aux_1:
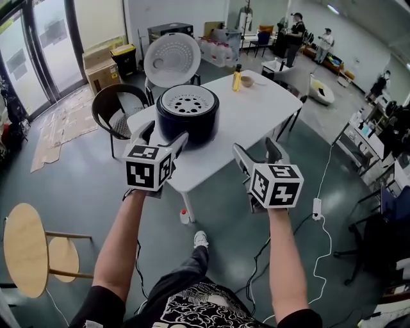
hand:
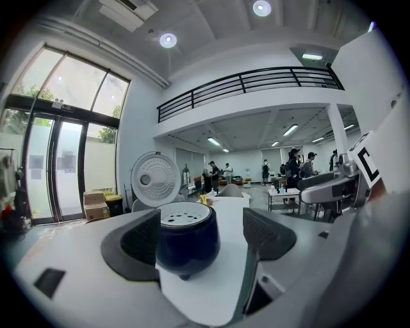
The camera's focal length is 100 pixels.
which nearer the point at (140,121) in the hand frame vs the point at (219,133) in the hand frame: the point at (140,121) in the hand frame
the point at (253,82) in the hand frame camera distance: 233 centimetres
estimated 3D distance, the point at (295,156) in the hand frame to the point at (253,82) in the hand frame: 273 centimetres
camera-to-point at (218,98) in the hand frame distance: 283 centimetres
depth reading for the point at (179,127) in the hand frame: 316 centimetres
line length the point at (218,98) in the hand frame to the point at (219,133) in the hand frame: 167 centimetres
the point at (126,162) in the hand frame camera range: 272 centimetres
